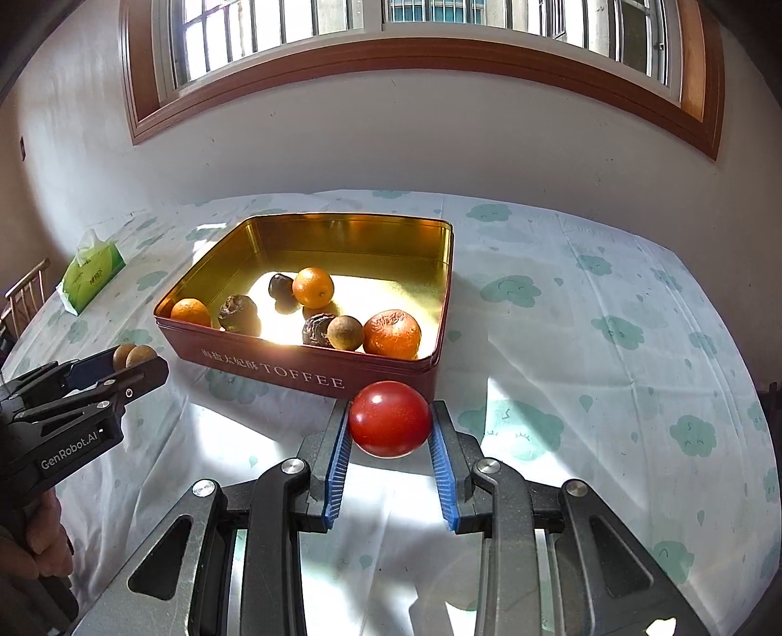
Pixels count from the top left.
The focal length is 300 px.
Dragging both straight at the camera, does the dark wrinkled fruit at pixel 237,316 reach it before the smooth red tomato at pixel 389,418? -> no
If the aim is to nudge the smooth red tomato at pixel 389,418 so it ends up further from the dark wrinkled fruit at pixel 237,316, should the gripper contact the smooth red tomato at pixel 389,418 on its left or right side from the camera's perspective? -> left
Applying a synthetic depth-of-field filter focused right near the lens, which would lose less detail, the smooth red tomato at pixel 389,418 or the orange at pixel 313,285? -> the smooth red tomato
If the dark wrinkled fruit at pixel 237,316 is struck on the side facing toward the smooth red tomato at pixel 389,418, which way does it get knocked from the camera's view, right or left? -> left
